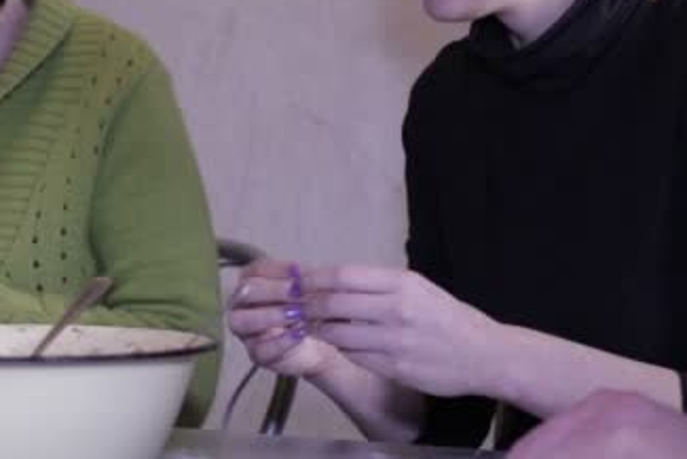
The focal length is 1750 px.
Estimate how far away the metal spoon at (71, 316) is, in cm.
108.2
